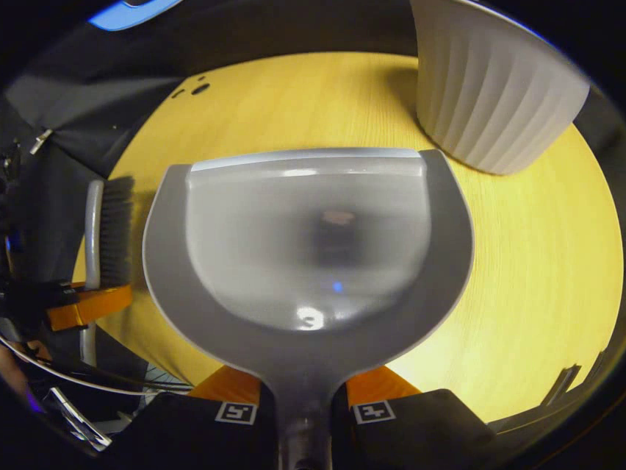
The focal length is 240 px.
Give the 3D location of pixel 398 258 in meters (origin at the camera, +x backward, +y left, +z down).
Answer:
(-0.139, -0.054, 0.016)

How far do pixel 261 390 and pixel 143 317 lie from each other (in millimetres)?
290

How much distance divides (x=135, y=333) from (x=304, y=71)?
0.61 meters

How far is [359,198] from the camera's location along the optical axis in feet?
0.49

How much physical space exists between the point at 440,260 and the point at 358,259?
0.167ft

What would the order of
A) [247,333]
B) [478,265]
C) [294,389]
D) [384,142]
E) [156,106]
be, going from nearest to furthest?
1. [294,389]
2. [247,333]
3. [478,265]
4. [384,142]
5. [156,106]

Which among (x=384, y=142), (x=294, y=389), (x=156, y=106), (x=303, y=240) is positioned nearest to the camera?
(x=294, y=389)

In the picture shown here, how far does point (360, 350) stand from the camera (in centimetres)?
10.5

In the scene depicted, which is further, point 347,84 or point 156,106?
point 156,106

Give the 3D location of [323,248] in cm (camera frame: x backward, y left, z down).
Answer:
(-14.7, -0.7, 1.0)

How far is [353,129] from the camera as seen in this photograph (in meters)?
0.29

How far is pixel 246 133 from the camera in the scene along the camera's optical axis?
1.069 ft

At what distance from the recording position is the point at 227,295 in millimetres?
142

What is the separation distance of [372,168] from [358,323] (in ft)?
0.38

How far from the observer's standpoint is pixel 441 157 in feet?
0.46

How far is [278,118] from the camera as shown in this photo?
325 mm

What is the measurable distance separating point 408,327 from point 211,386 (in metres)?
0.10

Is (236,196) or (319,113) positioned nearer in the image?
(236,196)

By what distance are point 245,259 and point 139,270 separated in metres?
0.26

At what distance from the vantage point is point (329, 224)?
5.91 inches

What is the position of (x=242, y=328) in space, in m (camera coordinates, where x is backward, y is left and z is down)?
(-0.125, 0.041, 0.063)

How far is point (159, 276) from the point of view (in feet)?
0.39

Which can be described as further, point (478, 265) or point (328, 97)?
point (328, 97)
